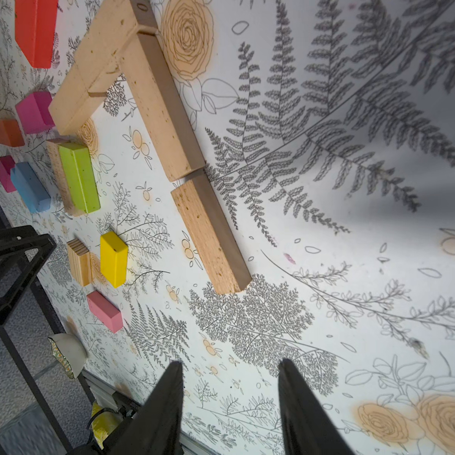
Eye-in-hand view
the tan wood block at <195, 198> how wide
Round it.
~0.03 metres
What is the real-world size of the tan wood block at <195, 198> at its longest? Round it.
~0.07 metres
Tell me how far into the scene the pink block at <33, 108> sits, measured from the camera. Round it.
~0.25 metres
